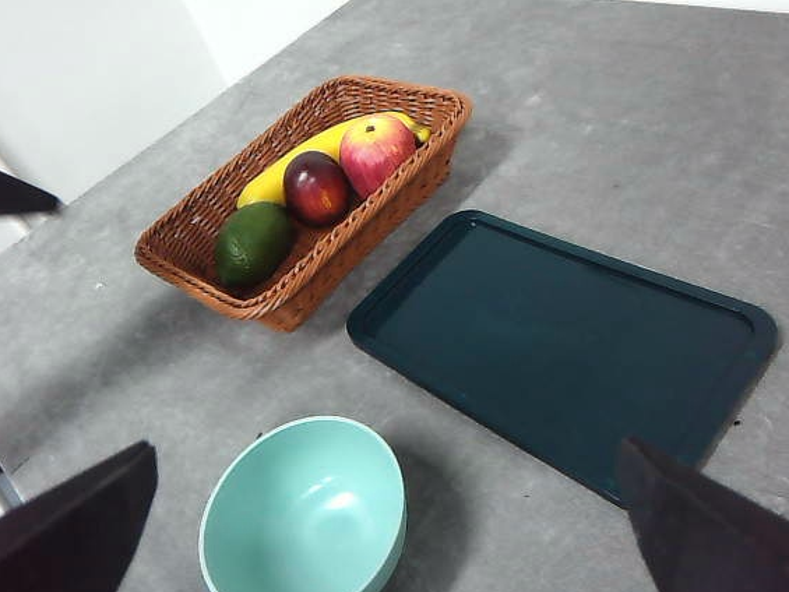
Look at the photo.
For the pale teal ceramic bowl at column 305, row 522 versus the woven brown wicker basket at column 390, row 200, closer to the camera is the pale teal ceramic bowl.
